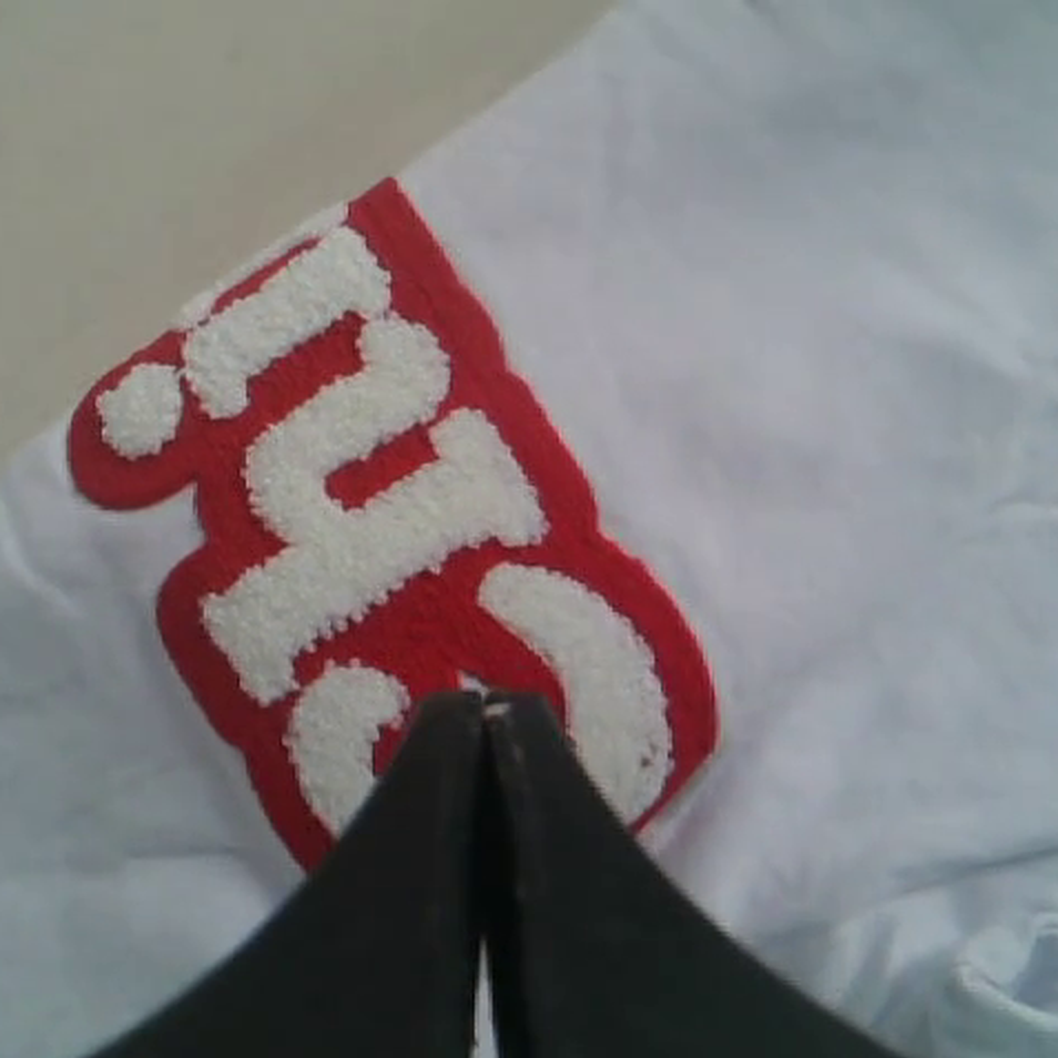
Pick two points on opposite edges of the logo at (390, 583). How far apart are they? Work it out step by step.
Real size ≈ 8.7 cm
Opposite edges: (201, 707), (577, 463)
Apparent size = √((577 - 201)² + (707 - 463)²) = 448 px
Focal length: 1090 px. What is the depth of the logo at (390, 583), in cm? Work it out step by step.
Distance = focal length × real size / apparent size = 1090 × 8.7 / 448 = 21.2 cm
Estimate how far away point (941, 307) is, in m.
0.206
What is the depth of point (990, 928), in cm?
18.8
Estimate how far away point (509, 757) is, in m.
0.099
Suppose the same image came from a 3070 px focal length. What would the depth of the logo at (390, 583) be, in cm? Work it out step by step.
Distance = focal length × real size / apparent size = 3070 × 8.7 / 448 = 59.6 cm
